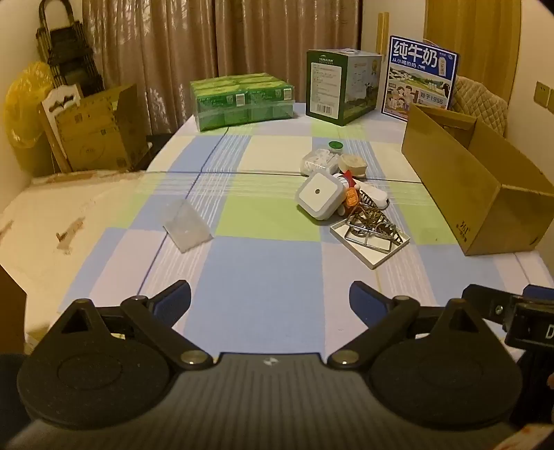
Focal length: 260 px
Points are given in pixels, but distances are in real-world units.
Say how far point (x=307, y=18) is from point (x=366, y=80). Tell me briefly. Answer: About 93.7 centimetres, straight-line.
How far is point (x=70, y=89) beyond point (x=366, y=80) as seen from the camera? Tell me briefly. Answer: Looks like 35.9 centimetres.
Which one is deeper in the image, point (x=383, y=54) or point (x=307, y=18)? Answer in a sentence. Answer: Point (x=307, y=18) is more distant.
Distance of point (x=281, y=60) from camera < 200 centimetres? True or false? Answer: true
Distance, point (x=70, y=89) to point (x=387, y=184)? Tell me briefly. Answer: ~165.5 centimetres
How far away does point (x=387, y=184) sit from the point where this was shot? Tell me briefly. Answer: Depth: 46.0 centimetres.
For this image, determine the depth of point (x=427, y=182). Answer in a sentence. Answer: Point (x=427, y=182) sits about 43.9 centimetres away.
